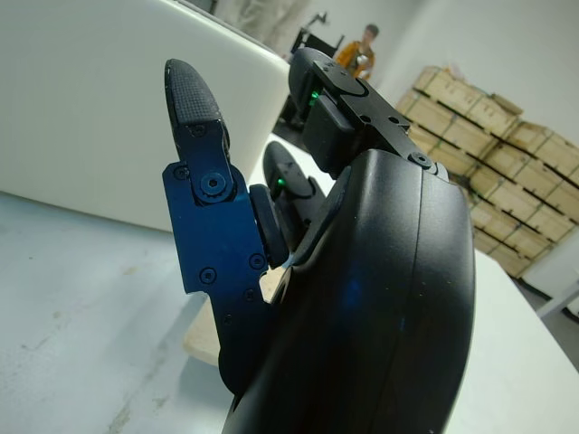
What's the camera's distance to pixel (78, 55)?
15.1 centimeters
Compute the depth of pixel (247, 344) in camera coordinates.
6.9 centimeters
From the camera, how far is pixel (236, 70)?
17.1 centimeters
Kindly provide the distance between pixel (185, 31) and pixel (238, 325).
16.4 centimeters
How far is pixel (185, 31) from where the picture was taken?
15.5 centimeters
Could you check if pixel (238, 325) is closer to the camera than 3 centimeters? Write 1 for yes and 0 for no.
0
